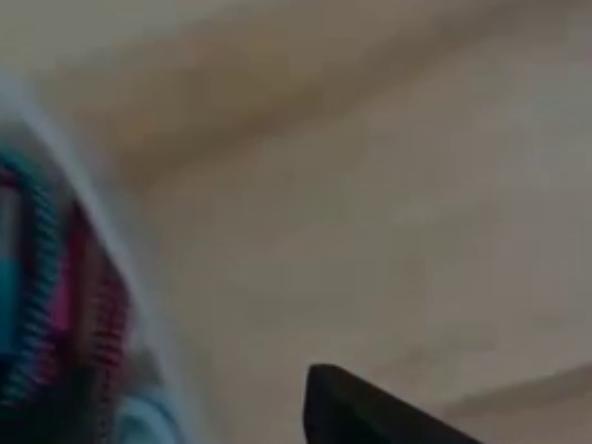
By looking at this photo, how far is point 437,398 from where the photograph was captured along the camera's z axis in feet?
0.542

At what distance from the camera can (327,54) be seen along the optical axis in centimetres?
14.7

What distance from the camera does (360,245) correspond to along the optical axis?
0.156 meters

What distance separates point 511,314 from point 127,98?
0.303ft

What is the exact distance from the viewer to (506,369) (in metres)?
0.166

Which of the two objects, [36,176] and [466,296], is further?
[466,296]

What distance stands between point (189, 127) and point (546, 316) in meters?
0.085

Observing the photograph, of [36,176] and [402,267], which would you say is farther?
[402,267]

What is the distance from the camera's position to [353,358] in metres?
0.161

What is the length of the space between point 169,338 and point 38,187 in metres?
0.044

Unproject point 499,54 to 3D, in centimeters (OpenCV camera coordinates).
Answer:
(3.8, -3.2, 15.2)

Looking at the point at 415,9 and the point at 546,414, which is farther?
the point at 546,414

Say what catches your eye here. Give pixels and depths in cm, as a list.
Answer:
- tub wall [98,203]: 14.7 cm

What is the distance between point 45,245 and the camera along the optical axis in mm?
135

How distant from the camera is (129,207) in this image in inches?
5.82

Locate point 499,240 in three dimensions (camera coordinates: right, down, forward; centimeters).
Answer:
(4.1, 0.4, 16.0)

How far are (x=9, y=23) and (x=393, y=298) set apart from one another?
0.320 feet

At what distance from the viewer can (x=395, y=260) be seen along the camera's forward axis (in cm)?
15.8
